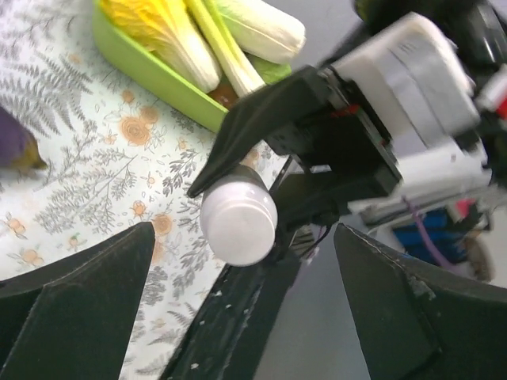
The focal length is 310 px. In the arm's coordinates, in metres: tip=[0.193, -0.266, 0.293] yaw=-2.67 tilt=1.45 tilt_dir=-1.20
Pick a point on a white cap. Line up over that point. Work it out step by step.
White cap: at (238, 211)
Where the gripper would land: (75, 307)
Offset right in the image: about 0.009 m
Offset up in the image: about 0.019 m
Image right, in the arm's axes = (cos(yaw), sin(yaw)) = (cos(-2.67), sin(-2.67)) = (-0.891, -0.454)
Image up, in the arm's axes = (-sin(yaw), cos(yaw)) = (0.454, -0.891)
Move = offset right * image right + offset up * image up = 0.009 * (-0.891, -0.454) + 0.019 * (0.454, -0.891) = (0.001, -0.021) m
New position = tip + move = (0.193, -0.266) + (0.001, -0.021) = (0.194, -0.287) m
Length of the move = sqrt(0.001^2 + (-0.021)^2) = 0.021 m
Lined up before the move (within 0.02 m)? 0.021 >= 0.02, so no
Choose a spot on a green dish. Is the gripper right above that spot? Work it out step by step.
Green dish: at (122, 51)
Where the gripper would land: (75, 307)
Offset right in the image: about -0.047 m, after correcting for the viewing angle (in raw pixels, the point is right of the landing spot)
Offset up in the image: about 0.310 m
Image right, in the arm's axes = (cos(yaw), sin(yaw)) = (cos(-2.67), sin(-2.67)) = (-0.891, -0.454)
Image up, in the arm's axes = (-sin(yaw), cos(yaw)) = (0.454, -0.891)
Move = offset right * image right + offset up * image up = -0.047 * (-0.891, -0.454) + 0.310 * (0.454, -0.891) = (0.183, -0.255) m
New position = tip + move = (0.193, -0.266) + (0.183, -0.255) = (0.376, -0.521) m
Length of the move = sqrt(0.183^2 + (-0.255)^2) = 0.314 m
Lined up (within 0.02 m)? 0.314 >= 0.02, so no
